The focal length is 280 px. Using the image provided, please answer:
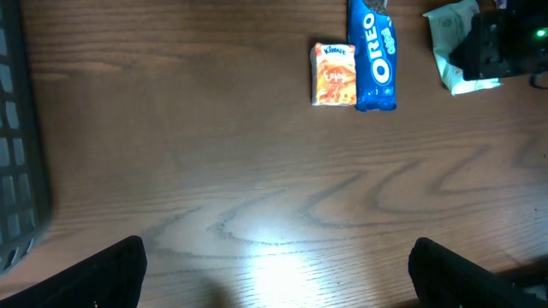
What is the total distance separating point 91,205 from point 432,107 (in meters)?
0.469

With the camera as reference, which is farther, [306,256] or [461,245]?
[461,245]

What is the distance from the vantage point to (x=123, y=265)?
83mm

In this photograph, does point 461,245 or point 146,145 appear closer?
point 146,145

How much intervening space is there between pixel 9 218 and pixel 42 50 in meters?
0.191

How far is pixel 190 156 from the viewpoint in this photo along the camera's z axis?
346 millimetres

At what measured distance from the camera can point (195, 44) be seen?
0.342 m

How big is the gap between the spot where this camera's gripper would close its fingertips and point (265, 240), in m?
0.282

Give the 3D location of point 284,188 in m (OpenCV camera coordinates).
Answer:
(0.012, 0.045, 0.367)

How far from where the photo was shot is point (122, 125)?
0.333 metres

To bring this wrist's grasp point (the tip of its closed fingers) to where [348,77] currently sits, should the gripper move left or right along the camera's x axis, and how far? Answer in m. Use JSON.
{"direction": "right", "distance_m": 0.091}

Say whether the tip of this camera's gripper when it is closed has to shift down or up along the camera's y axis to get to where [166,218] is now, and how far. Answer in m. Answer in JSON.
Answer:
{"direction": "down", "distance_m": 0.046}

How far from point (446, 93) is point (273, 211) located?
0.300 metres

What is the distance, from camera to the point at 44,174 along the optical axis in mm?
321

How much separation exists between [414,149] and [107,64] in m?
0.416

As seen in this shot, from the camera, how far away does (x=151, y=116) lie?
1.107 feet

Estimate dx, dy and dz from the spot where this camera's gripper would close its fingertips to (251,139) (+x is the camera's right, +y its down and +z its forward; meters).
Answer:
(-0.030, -0.053, 0.262)

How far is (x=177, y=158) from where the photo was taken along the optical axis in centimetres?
34.4

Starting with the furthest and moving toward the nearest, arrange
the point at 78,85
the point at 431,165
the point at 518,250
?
the point at 518,250, the point at 431,165, the point at 78,85

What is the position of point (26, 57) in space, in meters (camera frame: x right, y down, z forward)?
(-0.283, -0.110, 0.312)

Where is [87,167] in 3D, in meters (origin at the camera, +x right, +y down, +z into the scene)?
(-0.224, 0.015, 0.328)

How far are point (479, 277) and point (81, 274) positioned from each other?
0.315 feet

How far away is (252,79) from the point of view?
1.163ft

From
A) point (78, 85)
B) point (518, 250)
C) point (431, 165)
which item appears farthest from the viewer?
point (518, 250)

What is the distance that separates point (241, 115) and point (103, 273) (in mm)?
292

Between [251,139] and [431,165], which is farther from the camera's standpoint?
[431,165]

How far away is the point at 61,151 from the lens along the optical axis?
0.323m
